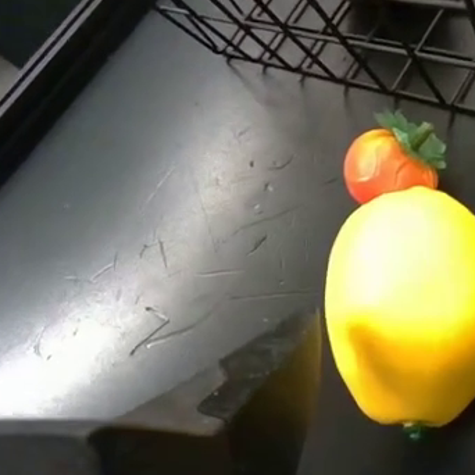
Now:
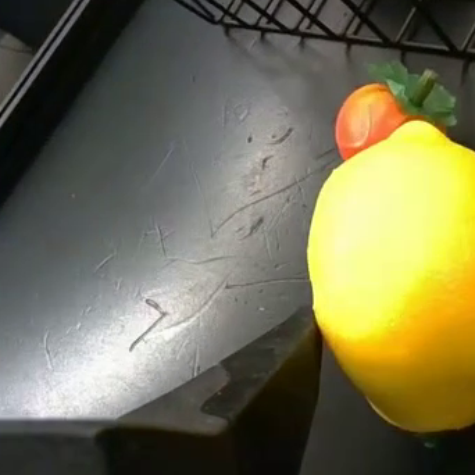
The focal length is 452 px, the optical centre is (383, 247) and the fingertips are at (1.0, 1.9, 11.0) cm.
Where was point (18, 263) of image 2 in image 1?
[5, 266]
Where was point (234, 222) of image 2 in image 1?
[237, 239]
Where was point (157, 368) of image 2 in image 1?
[160, 372]
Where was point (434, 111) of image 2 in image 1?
[428, 156]
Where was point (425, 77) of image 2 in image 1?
[423, 128]
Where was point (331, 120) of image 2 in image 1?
[339, 156]
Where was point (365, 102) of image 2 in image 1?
[374, 144]
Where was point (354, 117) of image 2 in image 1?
[363, 157]
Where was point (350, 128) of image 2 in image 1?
[358, 166]
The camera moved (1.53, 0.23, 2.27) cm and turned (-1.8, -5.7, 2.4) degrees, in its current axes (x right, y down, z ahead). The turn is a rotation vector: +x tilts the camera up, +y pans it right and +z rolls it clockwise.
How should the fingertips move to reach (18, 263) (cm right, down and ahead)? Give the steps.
Match in image 1: (5, 266)
Lens distortion: small
Without the rotation = (5, 266) rotated by (1.8, 5.7, -2.4) degrees = (77, 265)
Parallax in x = 77 - 18 = 59 px
Pixels from centre = 77 - 383 = -306 px
Depth = (focal length × move right - pixels from centre × move ahead) / parallax = (452 × 1.53 - (-306) × 2.27) / 59 = (691.56 - (-694.62)) / 59 = 1386.18 / 59 = 23.5 cm
Right of the camera ≈ -19.2 cm
Down from the camera ≈ 0.8 cm
From the fingertips = (right, down, depth) - fingertips = (-19.2, 0.8, 23.5) - (1.0, 1.9, 11.0) = (-20.2, -1.1, 12.5) cm
If I closed now, would that point be between the fingertips? no
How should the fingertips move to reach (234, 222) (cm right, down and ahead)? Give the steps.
Match in image 1: (237, 239)
Lens distortion: small
Without the rotation = (237, 239) rotated by (1.8, 5.7, -2.4) degrees = (285, 230)
Parallax in x = 285 - 234 = 51 px
Pixels from centre = 285 - 383 = -98 px
Depth = (focal length × move right - pixels from centre × move ahead) / parallax = (452 × 1.53 - (-98) × 2.27) / 51 = (691.56 - (-222.46)) / 51 = 914.02 / 51 = 17.9 cm
Right of the camera = (x - centre x) × depth / focal length = (234 - 383) × 17.9 / 452 = -5.9 cm
Down from the camera = (y - centre y) × depth / focal length = (222 - 247) × 17.9 / 452 = -1.0 cm
From the fingertips = (right, down, depth) - fingertips = (-5.9, -1.0, 17.9) - (1.0, 1.9, 11.0) = (-6.9, -2.9, 6.9) cm
If I closed now, would that point be between the fingertips? no
